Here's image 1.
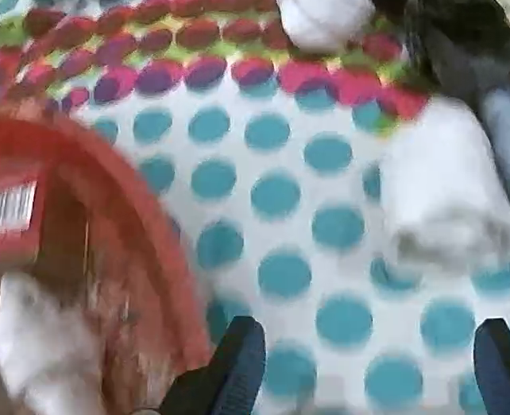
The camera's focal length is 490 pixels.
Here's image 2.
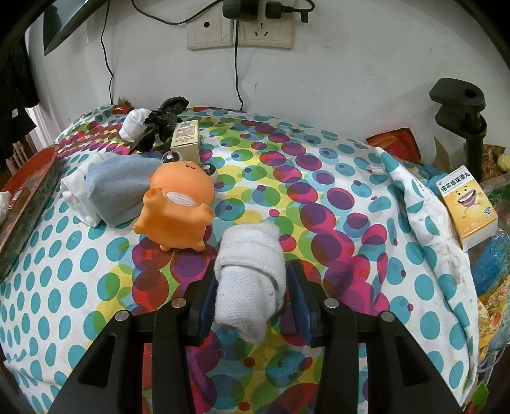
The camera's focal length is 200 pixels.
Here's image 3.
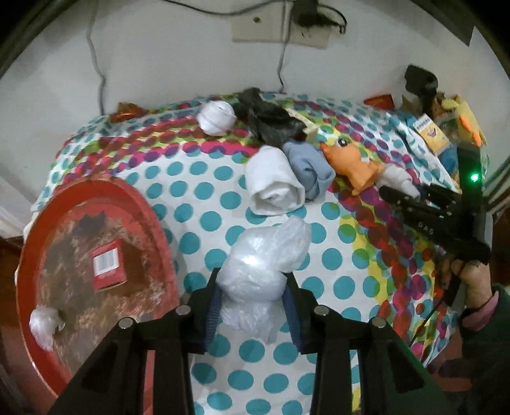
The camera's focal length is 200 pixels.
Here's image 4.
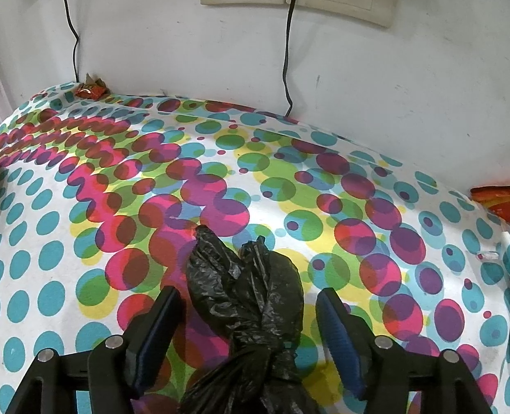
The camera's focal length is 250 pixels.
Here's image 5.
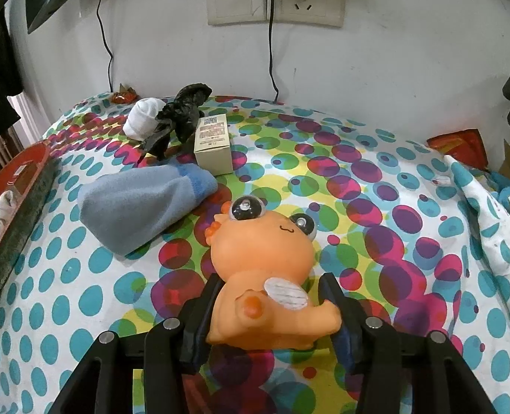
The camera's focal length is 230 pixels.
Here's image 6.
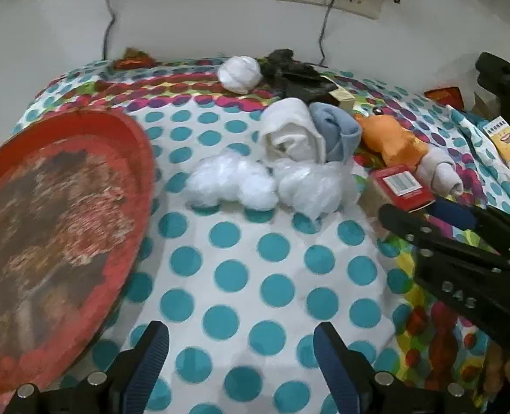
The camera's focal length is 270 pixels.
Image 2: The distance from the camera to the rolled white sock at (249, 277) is 8.0 centimetres.
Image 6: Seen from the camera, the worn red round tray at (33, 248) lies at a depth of 18.3 centimetres.
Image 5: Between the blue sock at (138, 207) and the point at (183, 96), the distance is 14.8 centimetres.
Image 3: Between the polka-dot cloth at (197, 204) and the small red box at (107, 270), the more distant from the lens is the polka-dot cloth.
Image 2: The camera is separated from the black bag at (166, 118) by 18.2 centimetres.
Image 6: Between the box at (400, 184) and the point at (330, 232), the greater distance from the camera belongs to the point at (330, 232).
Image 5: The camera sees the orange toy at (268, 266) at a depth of 9.2 centimetres.
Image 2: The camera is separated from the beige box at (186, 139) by 18.1 centimetres.
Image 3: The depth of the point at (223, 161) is 24.7 centimetres.
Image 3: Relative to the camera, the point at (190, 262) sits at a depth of 19.0 centimetres.
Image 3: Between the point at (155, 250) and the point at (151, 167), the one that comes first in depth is the point at (155, 250).
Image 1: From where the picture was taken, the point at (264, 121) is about 25.8 centimetres away.
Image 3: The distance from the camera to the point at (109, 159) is 25.2 centimetres.
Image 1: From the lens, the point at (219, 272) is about 22.4 centimetres away.
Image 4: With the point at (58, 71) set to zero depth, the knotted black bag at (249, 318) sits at -24.1 centimetres.
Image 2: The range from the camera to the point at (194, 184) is 12.7 centimetres.
